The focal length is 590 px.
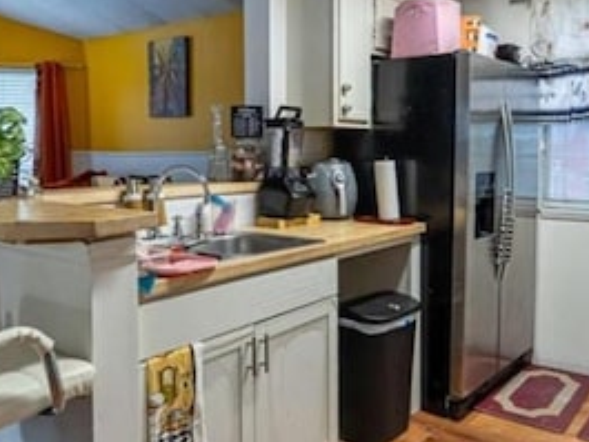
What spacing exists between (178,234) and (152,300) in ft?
2.63

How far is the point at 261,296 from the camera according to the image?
1.82 meters

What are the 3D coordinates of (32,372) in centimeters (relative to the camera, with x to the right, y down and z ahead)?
(-52, 30, 130)

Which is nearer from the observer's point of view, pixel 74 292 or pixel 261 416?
pixel 74 292

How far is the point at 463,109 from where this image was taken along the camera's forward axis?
242 cm

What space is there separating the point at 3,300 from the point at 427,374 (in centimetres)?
178

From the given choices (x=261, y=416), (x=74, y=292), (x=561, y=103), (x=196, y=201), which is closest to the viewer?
(x=74, y=292)

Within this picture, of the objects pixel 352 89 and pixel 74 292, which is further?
pixel 352 89

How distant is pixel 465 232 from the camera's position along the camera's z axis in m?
2.52

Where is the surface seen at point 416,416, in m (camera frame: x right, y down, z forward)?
(0.56, 0.86, 2.65)

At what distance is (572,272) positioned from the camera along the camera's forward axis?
298cm

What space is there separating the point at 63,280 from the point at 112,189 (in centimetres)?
78

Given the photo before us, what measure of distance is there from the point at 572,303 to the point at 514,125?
3.32 ft

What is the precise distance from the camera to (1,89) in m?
6.91

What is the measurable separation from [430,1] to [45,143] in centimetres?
557

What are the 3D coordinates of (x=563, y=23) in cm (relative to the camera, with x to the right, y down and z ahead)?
(139, -102, 281)

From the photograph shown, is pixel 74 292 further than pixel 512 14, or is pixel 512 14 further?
pixel 512 14

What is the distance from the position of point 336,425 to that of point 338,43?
156 cm

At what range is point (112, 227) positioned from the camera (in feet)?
4.16

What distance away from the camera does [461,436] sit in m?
2.45

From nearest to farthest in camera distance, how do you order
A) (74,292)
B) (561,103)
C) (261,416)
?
(74,292) → (261,416) → (561,103)

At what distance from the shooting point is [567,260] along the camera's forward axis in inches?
117

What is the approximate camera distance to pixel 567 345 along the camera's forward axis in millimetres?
3031
